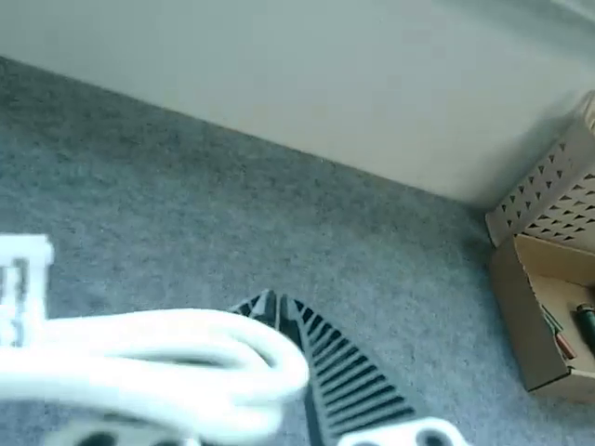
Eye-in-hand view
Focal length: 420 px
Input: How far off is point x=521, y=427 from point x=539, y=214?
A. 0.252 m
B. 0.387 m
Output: A
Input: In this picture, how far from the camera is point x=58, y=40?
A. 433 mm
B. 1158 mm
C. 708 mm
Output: A
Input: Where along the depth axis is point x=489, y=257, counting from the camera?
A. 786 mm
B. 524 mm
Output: B
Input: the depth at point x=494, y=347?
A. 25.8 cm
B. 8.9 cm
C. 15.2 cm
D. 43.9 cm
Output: D
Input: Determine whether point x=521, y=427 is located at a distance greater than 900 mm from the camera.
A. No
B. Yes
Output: A
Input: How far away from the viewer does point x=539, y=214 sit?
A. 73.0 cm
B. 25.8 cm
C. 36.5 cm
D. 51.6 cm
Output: D
